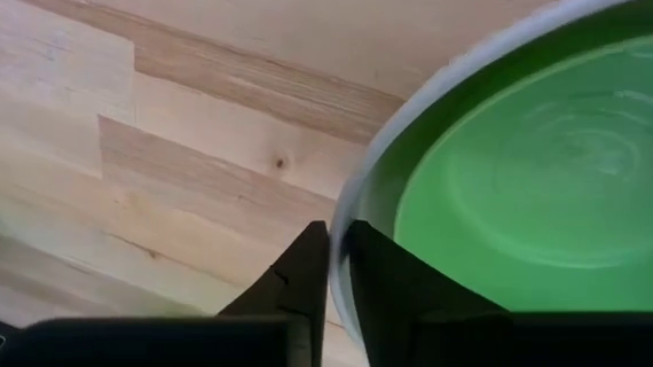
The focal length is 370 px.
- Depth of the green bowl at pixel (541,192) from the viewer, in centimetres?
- The camera sees the green bowl at pixel (541,192) at a depth of 14.1 centimetres.
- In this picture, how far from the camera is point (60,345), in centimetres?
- Point (60,345) lies at roughly 3.3 centimetres from the camera.
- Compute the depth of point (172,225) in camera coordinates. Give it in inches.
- Point (172,225) sits 8.4 inches from the camera.
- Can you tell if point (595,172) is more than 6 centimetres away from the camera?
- Yes.
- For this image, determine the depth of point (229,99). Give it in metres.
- In camera coordinates, point (229,99) has a depth of 0.158 metres.
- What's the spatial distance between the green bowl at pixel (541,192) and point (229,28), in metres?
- The Euclidean distance from the green bowl at pixel (541,192) to point (229,28) measures 0.132 metres.
